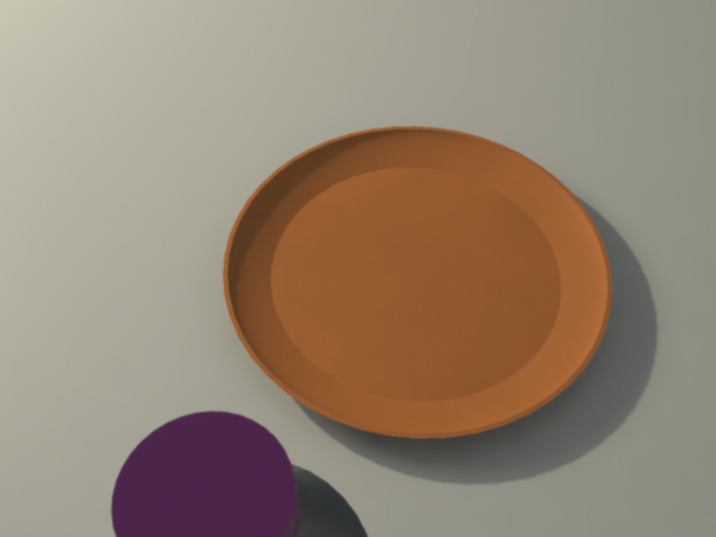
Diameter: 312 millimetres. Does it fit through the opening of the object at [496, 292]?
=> no
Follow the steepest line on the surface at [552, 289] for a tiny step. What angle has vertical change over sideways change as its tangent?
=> 0°
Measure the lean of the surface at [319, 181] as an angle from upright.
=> 69°
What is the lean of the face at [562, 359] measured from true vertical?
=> 66°
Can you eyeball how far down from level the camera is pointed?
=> 53°
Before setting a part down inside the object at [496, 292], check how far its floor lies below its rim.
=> 9 millimetres
